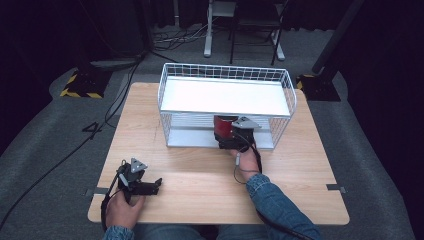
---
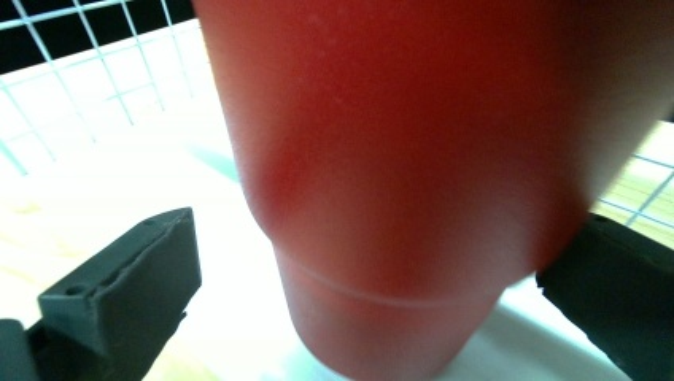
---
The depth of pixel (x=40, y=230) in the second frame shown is 19 centimetres.
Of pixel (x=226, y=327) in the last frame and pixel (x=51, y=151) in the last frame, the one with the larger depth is pixel (x=51, y=151) in the last frame.
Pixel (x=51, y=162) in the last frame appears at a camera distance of 23 centimetres.
